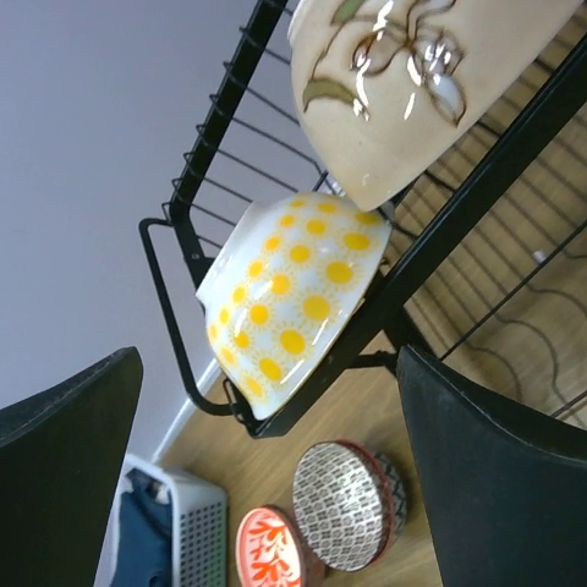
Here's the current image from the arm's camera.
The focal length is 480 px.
The gripper tips — how far from the leaf drawing near (329, 91)? Use millimeters.
Answer:
86
